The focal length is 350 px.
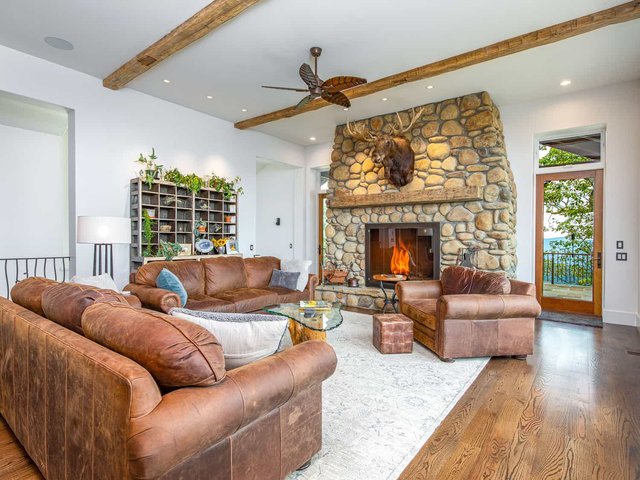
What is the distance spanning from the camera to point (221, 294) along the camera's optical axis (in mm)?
4559

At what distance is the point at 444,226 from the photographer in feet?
17.7

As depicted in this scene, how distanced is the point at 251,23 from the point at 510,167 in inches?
165

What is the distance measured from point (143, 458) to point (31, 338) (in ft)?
3.61

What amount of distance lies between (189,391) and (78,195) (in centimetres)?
447

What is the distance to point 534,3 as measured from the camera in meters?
3.11

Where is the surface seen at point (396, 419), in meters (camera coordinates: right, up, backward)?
(0.49, -1.15, -2.27)

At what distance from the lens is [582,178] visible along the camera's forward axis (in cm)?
510

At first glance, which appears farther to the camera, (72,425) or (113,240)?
(113,240)

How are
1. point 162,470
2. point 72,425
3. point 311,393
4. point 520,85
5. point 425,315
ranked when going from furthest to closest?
point 520,85 > point 425,315 > point 311,393 > point 72,425 > point 162,470

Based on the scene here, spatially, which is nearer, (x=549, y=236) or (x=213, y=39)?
(x=213, y=39)

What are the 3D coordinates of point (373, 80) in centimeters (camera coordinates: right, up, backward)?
(71, 211, -470)

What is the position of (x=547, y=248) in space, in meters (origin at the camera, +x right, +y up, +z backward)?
(3.41, -0.13, -5.32)

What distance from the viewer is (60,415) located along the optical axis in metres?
1.43

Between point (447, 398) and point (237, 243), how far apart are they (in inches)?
184

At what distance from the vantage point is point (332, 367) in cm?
175

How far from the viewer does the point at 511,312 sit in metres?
3.24

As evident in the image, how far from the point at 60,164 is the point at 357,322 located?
599 centimetres

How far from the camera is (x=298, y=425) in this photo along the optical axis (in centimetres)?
165

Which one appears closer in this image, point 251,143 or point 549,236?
point 549,236

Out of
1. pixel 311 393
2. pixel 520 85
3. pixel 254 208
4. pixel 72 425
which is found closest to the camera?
pixel 72 425

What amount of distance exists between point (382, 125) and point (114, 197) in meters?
4.30

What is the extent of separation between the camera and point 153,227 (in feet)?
17.4
